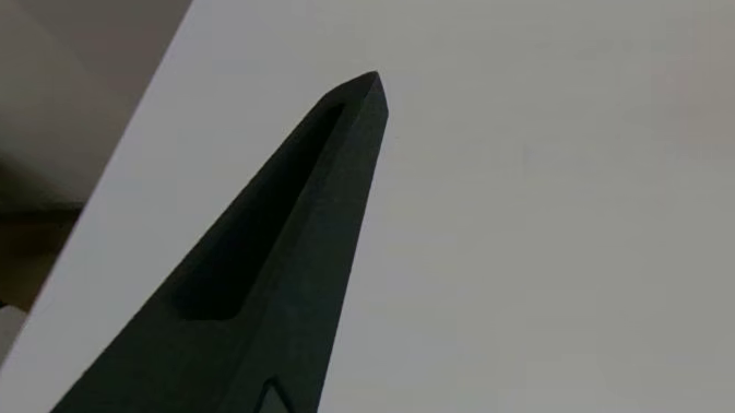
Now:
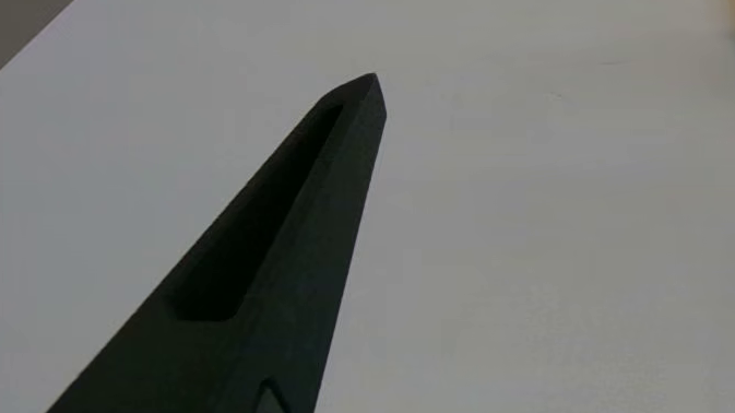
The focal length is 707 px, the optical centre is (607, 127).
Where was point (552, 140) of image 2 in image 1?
[621, 216]
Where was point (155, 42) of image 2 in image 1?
[236, 111]
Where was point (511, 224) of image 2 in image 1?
[587, 322]
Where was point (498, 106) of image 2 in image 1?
[566, 175]
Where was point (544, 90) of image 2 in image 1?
[610, 152]
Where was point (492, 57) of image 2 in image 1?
[556, 111]
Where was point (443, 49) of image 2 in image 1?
[507, 104]
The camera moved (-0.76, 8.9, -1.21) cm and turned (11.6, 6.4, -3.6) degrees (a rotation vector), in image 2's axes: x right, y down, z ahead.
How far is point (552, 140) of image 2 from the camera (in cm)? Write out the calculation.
Match in image 1: (621, 216)
Lens distortion: small
Without the rotation = (621, 216) rotated by (-11.6, -6.4, 3.6) degrees = (530, 366)
Parallax in y = 366 - 140 = 226 px
Pixels from centre = 366 - 127 = 239 px
Depth = (focal length * move down - pixels from centre * move ahead) / parallax = (707 * 8.9 - 239 * (-1.21)) / 226 = (6292.3 - (-289.19)) / 226 = 6581.49 / 226 = 29.1 cm
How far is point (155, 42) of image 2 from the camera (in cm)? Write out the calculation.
Match in image 1: (236, 111)
Lens distortion: small
Without the rotation = (236, 111) rotated by (-11.6, -6.4, 3.6) degrees = (120, 231)
Parallax in y = 231 - 42 = 189 px
Pixels from centre = 231 - 127 = 104 px
Depth = (focal length * move down - pixels from centre * move ahead) / parallax = (707 * 8.9 - 104 * (-1.21)) / 189 = (6292.3 - (-125.84)) / 189 = 6418.14 / 189 = 34.0 cm
